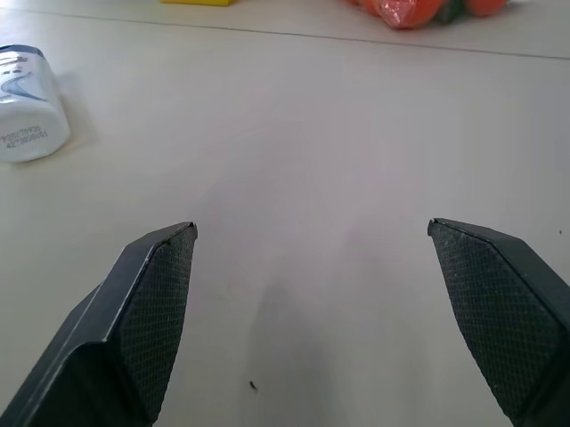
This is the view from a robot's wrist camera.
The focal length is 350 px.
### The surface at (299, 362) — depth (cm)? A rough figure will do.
11 centimeters

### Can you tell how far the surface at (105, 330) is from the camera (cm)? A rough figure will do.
6 centimeters

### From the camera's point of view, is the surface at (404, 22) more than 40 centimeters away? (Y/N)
N

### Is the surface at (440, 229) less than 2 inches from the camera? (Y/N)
N

